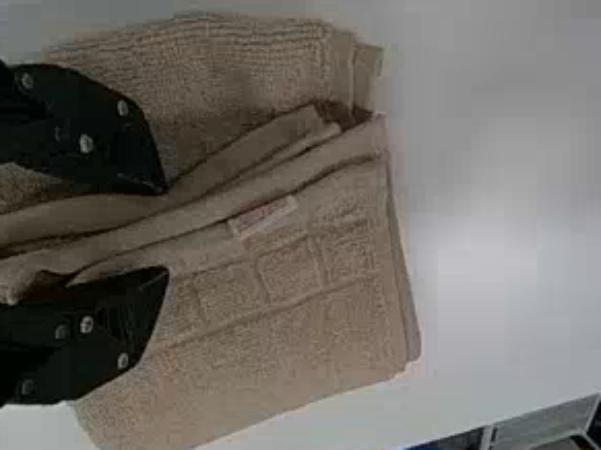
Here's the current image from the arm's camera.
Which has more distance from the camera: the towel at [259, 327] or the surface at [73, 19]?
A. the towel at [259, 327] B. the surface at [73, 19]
A
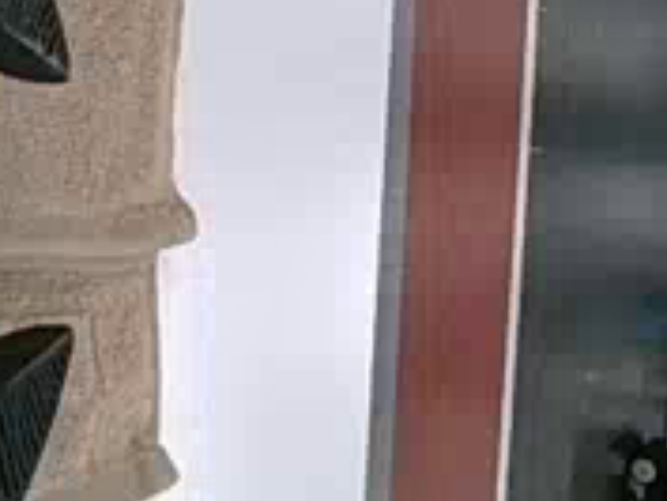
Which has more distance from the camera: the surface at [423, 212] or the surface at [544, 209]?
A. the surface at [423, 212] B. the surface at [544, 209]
B
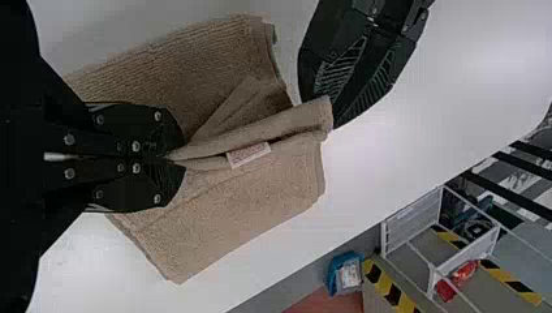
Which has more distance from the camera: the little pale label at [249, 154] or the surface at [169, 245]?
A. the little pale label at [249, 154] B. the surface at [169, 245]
B
